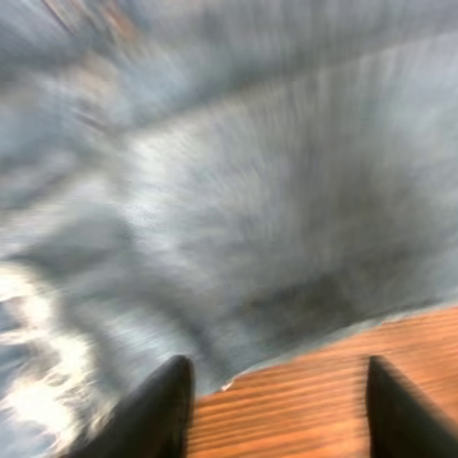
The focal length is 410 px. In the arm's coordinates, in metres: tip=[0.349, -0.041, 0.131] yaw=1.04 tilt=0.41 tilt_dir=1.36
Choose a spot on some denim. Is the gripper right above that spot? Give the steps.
Denim: at (213, 180)
Going straight down, the gripper lands at: (178, 212)
Error right in the picture ~ 0.020 m
Error up in the picture ~ 0.016 m
Picture right, in the arm's axes = (cos(yaw), sin(yaw)) = (cos(1.04), sin(1.04)) = (0.506, 0.862)
Picture up, in the arm's axes = (-sin(yaw), cos(yaw)) = (-0.862, 0.506)
Move = error right * picture right + error up * picture up = 0.020 * (0.506, 0.862) + 0.016 * (-0.862, 0.506) = (-0.004, 0.025) m
Goal = tip + move = (0.349, -0.041) + (-0.004, 0.025) = (0.345, -0.016) m
Distance to move = sqrt((-0.004)**2 + 0.025**2) = 0.025 m
Lined up (within 0.02 m)? 0.025 >= 0.02, so no
